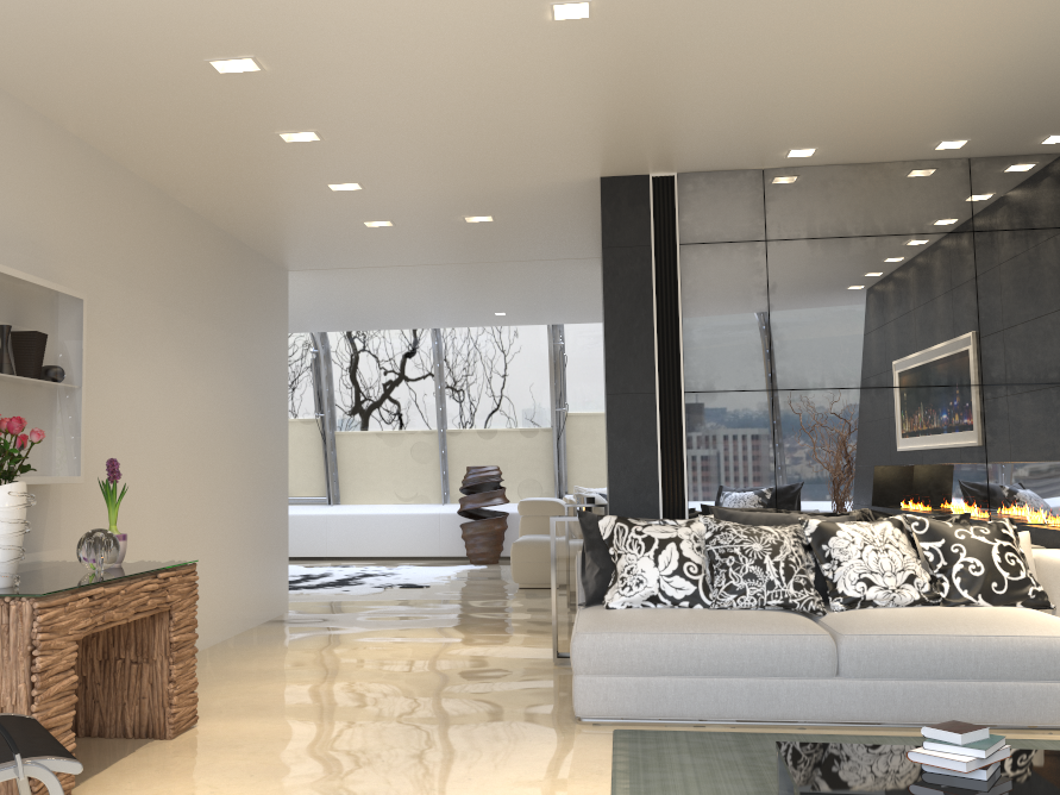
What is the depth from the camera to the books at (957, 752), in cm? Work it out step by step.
Opposite edges: (922, 734), (1011, 751)
True span parallel to the image plane ≈ 28.5 cm
Span in pixels = √((1011 - 922)² + (751 - 734)²) = 91 px
Focal length ≈ 1060 px
Distance from the camera = focal length × true span / span in pixels = 1060 × 28.5 / 91 = 332.0 cm
